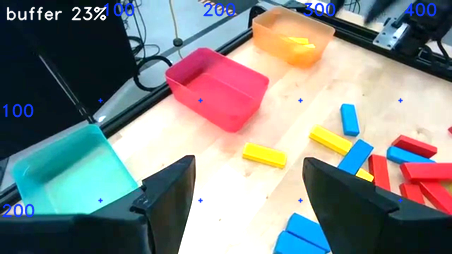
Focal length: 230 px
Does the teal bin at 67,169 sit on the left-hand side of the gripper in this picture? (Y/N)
Y
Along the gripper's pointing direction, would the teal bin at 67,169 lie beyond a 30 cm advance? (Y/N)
N
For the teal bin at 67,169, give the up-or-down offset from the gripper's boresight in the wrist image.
down by 14.3 cm
